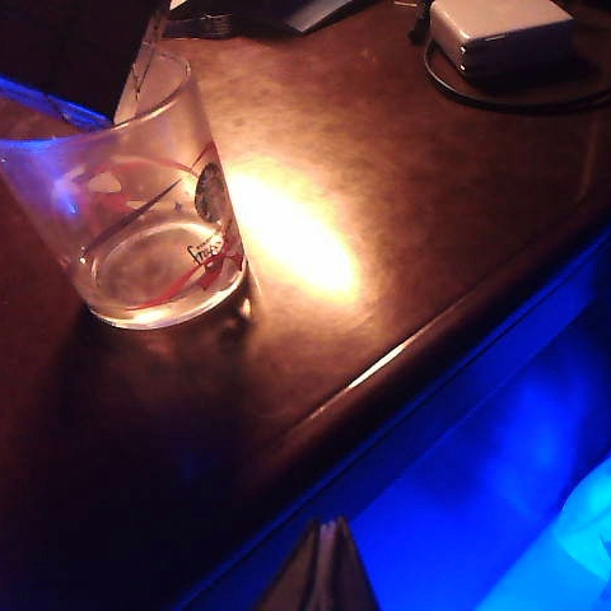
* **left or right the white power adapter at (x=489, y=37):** Right
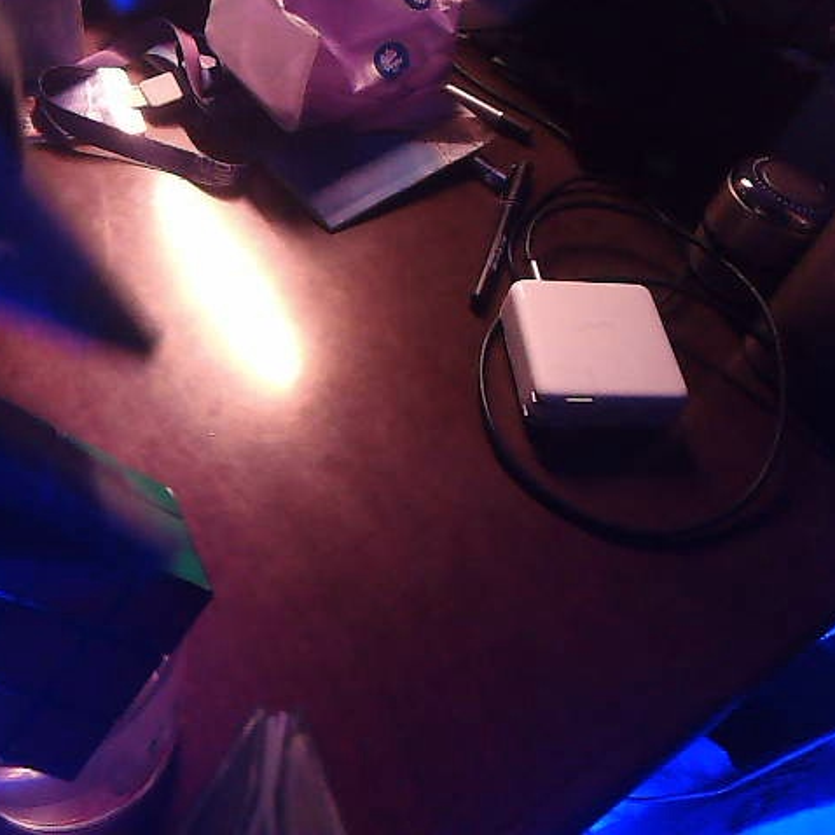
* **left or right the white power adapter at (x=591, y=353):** Right
